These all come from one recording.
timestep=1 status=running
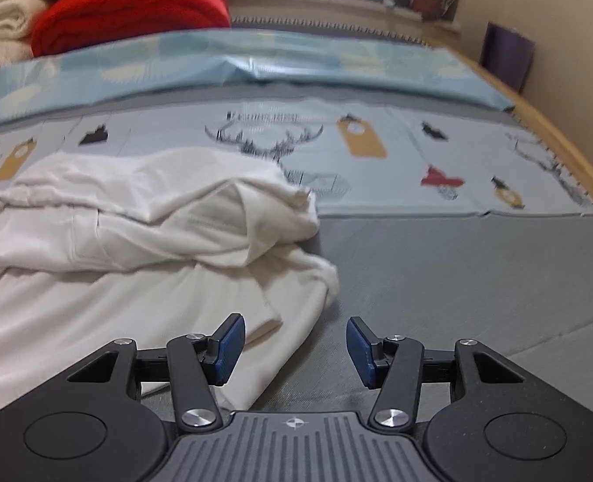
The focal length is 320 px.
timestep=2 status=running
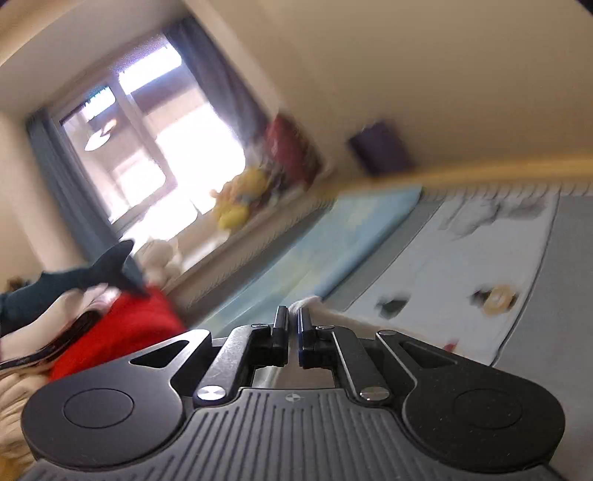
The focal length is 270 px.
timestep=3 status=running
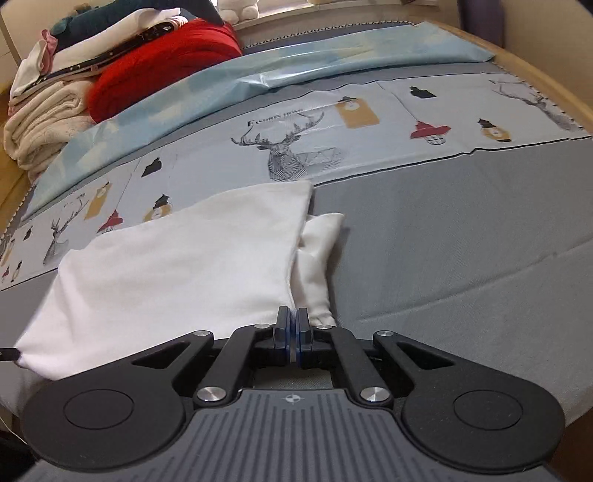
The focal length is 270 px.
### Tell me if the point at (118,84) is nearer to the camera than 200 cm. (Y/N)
Y

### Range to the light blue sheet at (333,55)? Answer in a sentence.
The z-distance from the camera to the light blue sheet at (333,55) is 67.3 cm.

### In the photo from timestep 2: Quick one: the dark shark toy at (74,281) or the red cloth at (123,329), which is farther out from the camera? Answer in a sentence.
Looking at the red cloth at (123,329) and the dark shark toy at (74,281), the one further back is the dark shark toy.

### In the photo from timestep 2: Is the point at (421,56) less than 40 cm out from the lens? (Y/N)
N

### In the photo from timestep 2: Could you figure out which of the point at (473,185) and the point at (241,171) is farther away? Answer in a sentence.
Between the point at (473,185) and the point at (241,171), the greater distance from the camera belongs to the point at (241,171).

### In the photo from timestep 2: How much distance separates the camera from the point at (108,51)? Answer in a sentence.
The point at (108,51) appears at a camera distance of 128.3 cm.

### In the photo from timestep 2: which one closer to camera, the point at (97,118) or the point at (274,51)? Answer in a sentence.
Of the point at (274,51) and the point at (97,118), the one nearer the lens is the point at (274,51).

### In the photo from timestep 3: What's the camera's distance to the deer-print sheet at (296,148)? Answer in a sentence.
The deer-print sheet at (296,148) appears at a camera distance of 44.2 cm.

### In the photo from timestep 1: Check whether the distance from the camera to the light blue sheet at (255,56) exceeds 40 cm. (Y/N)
Y

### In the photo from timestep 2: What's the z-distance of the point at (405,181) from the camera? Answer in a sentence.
The distance from the camera to the point at (405,181) comes out to 80.9 cm.

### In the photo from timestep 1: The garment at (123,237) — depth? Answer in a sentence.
Measured from the camera, the garment at (123,237) is 27.4 cm away.

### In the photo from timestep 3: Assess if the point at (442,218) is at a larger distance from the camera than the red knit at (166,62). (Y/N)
N

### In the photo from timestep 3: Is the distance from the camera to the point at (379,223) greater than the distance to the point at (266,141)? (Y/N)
N

